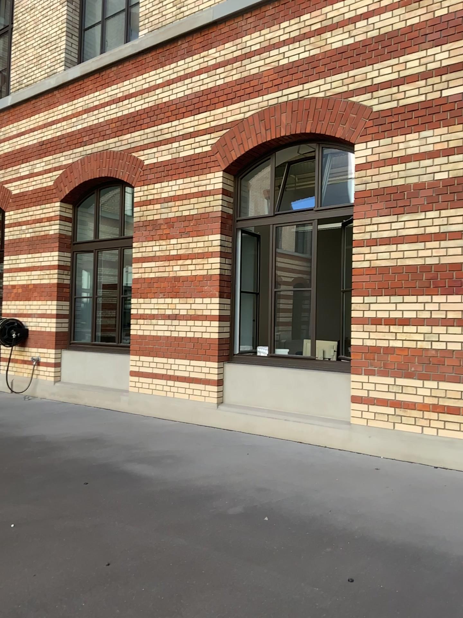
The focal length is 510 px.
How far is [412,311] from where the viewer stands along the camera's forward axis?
4887 mm

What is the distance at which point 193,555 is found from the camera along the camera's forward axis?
116 inches

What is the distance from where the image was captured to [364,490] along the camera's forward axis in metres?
4.00

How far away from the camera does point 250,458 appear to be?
484cm

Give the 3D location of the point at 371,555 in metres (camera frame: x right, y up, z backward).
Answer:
(0.80, -1.43, -2.96)

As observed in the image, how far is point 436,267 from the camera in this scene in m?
4.68

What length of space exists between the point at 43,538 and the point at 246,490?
153 cm

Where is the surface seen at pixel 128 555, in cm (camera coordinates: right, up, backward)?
(-60, -142, -295)

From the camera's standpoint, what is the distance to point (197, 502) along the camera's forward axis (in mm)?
3760

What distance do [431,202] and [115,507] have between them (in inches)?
147

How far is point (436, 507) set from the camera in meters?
3.65

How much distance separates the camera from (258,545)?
3080mm

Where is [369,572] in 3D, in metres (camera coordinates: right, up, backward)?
(0.74, -1.43, -2.78)

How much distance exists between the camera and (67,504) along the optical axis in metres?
3.68
